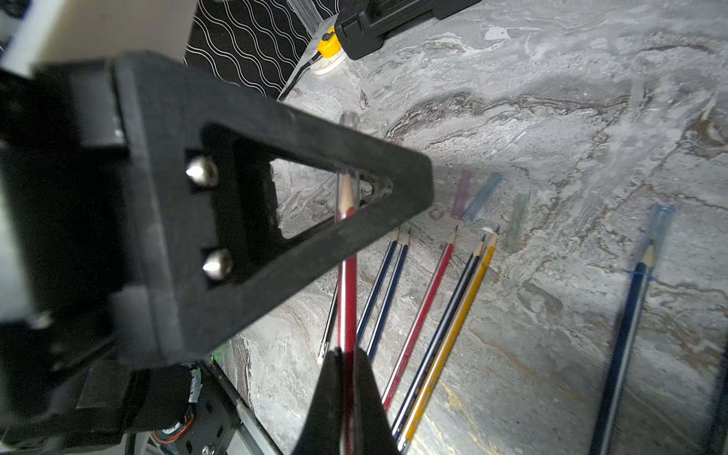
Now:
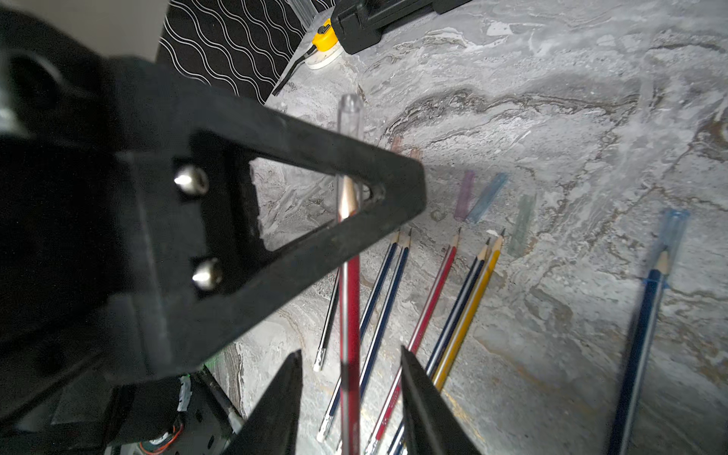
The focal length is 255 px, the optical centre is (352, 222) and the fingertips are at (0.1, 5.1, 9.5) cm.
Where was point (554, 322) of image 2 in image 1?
[545, 315]
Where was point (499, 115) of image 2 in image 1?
[496, 117]
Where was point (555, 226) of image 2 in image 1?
[548, 222]
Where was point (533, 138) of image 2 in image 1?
[527, 139]
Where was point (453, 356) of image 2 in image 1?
[449, 348]
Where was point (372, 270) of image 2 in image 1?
[373, 267]
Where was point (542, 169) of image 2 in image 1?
[536, 168]
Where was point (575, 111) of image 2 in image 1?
[568, 112]
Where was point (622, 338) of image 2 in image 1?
[610, 329]
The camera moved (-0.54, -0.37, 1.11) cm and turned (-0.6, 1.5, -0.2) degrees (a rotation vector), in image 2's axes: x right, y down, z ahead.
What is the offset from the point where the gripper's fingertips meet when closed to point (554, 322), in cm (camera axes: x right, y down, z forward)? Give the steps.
In image 1: (545, 315)
Lens distortion: small
Without the rotation = (545, 315) rotated by (0.6, -1.5, 0.2) degrees = (534, 311)
Parallax in x = 534 - 554 = -20 px
Pixels from centre = 534 - 352 = 182 px
Depth = (focal length · move right - pixels from centre · move ahead) / parallax = (255 · (-0.54) - 182 · 1.11) / (-20) = (-137.7 - 202.02) / (-20) = -339.72 / (-20) = 17.0 cm
Right of the camera ≈ 13.5 cm
Down from the camera ≈ 6.3 cm
Offset = (right, down, depth) - fingertips = (13.5, 6.3, 17.0) - (0.1, 5.1, 9.5) = (13.4, 1.2, 7.5) cm
Between the fingers? no
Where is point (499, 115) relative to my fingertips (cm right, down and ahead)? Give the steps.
In image 1: (496, 117)
Lens distortion: small
Without the rotation = (496, 117) rotated by (0.6, -1.5, 0.2) degrees = (488, 116)
Parallax in x = 488 - 499 = -11 px
Pixels from centre = 488 - 352 = 136 px
Depth = (focal length · move right - pixels from centre · move ahead) / parallax = (255 · (-0.54) - 136 · 1.11) / (-11) = (-137.7 - 150.96) / (-11) = -288.66 / (-11) = 26.2 cm
Right of the camera ≈ 15.2 cm
Down from the camera ≈ -10.3 cm
Offset = (right, down, depth) - fingertips = (15.2, -10.3, 26.2) - (0.1, 5.1, 9.5) = (15.1, -15.4, 16.7) cm
Between the fingers? no
